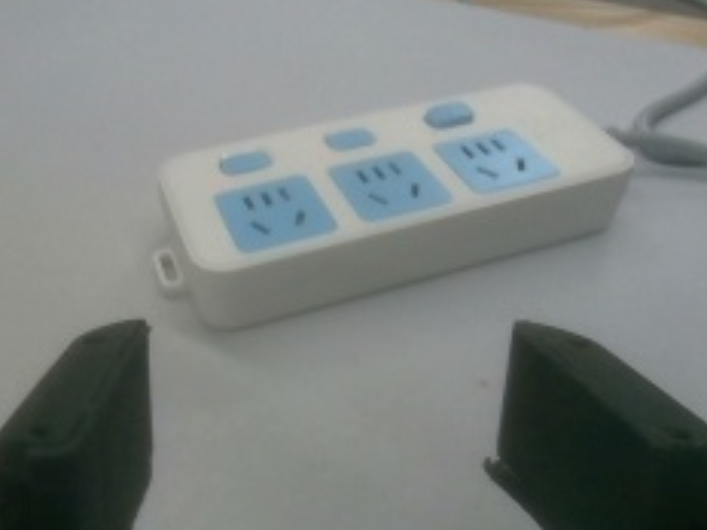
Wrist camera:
Operator: Sanity check: how long is the power strip at x=394, y=199 really? Give it in m. A rough figure will do. Just the number.
Robot: 0.18
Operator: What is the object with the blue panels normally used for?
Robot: Plugging in several electrical devices
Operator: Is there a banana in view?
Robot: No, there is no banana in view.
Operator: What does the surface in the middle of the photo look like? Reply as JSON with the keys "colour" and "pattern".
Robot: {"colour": "light grey", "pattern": "plain"}
